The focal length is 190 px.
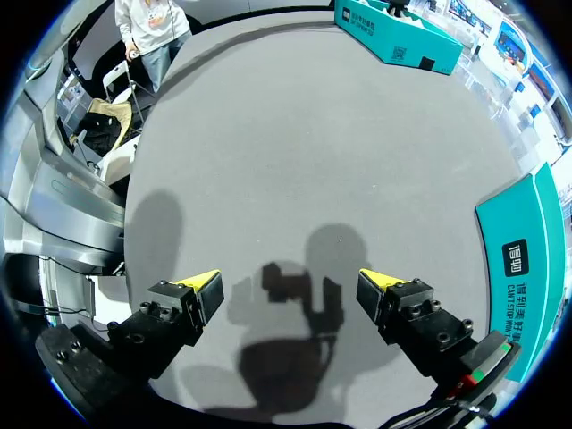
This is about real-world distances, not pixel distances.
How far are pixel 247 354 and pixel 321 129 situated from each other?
13.19 inches

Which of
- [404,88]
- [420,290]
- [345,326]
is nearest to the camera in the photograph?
[420,290]

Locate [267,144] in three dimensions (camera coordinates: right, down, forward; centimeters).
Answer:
(-3.4, -9.1, 27.1)

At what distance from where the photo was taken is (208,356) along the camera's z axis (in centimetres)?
17.7

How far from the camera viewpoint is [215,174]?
0.856 ft

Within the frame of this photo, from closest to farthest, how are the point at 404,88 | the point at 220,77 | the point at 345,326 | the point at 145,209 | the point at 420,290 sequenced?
1. the point at 420,290
2. the point at 345,326
3. the point at 145,209
4. the point at 404,88
5. the point at 220,77

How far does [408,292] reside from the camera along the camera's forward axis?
64mm

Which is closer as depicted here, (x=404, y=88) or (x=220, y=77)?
(x=404, y=88)

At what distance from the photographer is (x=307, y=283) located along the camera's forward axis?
0.206 metres

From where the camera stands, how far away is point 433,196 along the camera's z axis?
22.6 centimetres

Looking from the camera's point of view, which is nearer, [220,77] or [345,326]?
[345,326]

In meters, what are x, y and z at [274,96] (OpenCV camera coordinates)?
(-0.028, -0.199, 0.306)

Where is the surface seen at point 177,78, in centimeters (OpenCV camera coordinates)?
(-32.6, -36.9, 38.3)

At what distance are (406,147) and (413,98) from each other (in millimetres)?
157

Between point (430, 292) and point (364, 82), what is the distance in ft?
1.299

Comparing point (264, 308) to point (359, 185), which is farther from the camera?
point (359, 185)

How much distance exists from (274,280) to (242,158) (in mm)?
174

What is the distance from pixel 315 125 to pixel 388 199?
15.7cm

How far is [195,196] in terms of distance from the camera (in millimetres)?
253

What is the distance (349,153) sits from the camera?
257 millimetres

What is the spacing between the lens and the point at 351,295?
0.197 m

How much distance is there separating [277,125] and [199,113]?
17.0 cm

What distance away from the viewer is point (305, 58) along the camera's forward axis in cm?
35.1
